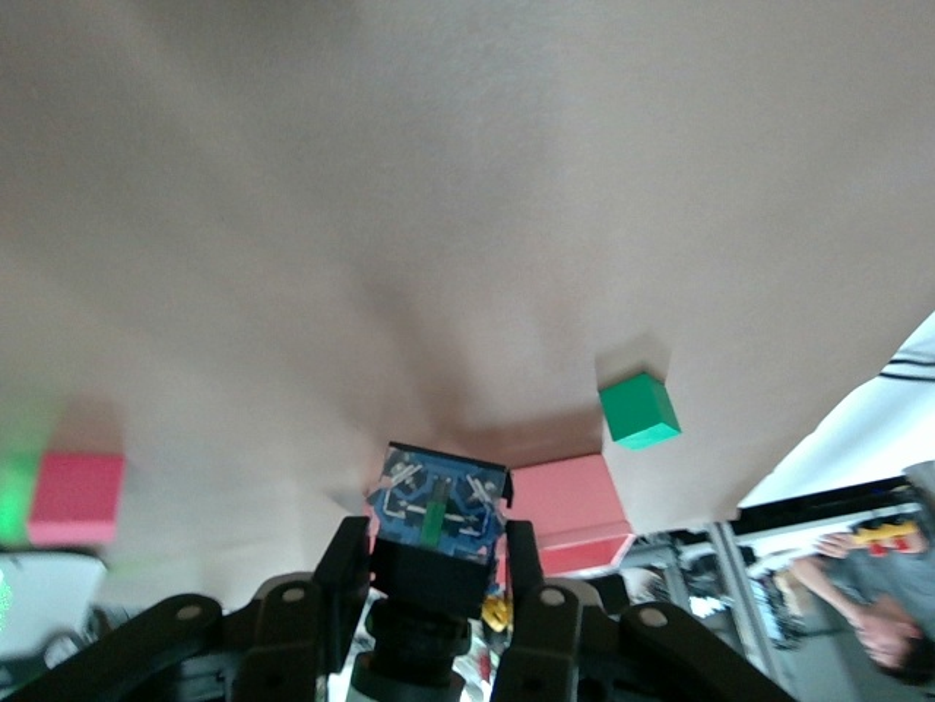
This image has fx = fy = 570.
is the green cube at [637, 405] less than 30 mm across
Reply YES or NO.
NO

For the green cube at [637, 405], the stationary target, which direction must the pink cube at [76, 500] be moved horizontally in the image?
right

